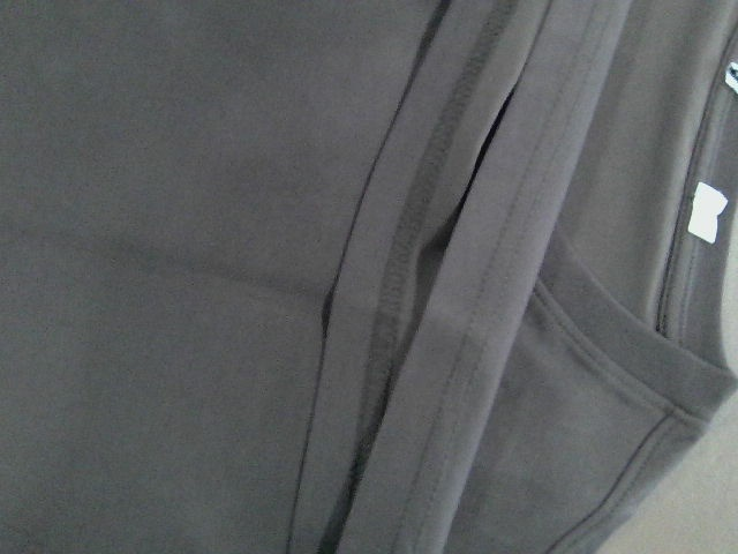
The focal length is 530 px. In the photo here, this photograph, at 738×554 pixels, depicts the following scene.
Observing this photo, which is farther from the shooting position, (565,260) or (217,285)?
(565,260)

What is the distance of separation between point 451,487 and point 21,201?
0.488ft

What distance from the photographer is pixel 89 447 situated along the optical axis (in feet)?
0.483

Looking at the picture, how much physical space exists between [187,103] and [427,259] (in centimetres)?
8.7

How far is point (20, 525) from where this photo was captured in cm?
14.2

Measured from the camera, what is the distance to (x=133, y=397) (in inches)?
5.92

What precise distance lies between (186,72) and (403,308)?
9.8 cm

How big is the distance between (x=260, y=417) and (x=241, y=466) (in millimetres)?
15

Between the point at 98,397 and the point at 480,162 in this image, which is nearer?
the point at 98,397

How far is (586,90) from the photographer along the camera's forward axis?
0.179m

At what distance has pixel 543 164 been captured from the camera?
0.570ft

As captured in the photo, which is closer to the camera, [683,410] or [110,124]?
[110,124]

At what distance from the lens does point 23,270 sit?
0.487ft

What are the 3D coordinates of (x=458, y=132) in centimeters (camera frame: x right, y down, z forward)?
(2.9, -4.7, 17.4)

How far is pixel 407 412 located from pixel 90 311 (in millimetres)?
96

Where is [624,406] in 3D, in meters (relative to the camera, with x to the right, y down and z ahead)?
(0.084, 0.043, 0.175)

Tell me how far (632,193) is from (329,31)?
0.379 ft

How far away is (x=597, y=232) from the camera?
0.180 m

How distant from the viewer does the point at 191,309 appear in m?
0.155

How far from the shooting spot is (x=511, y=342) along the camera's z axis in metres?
0.166

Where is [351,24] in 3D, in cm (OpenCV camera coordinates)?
(-0.6, -8.1, 17.2)
